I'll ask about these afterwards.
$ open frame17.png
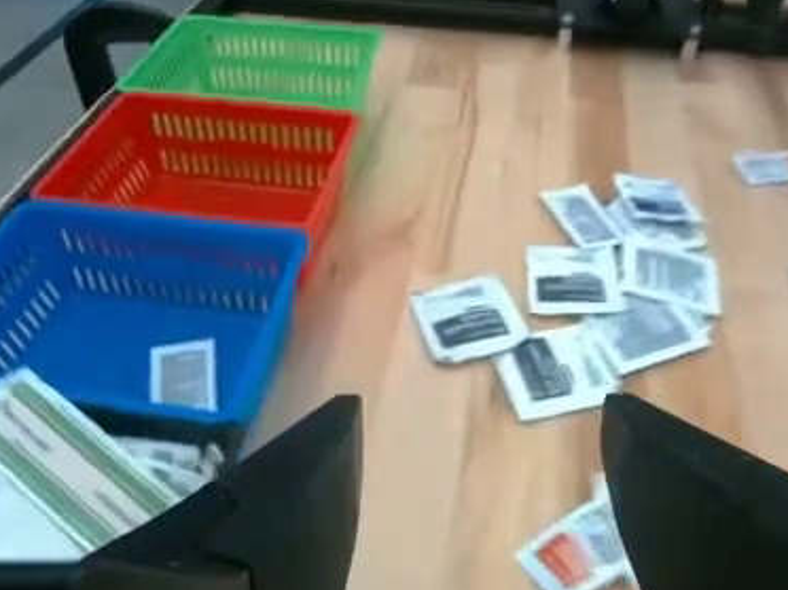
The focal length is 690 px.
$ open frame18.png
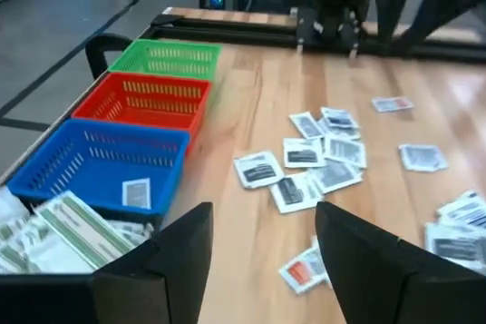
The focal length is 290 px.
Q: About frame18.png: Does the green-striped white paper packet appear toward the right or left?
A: left
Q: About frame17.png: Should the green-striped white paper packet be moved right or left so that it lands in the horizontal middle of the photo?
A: right
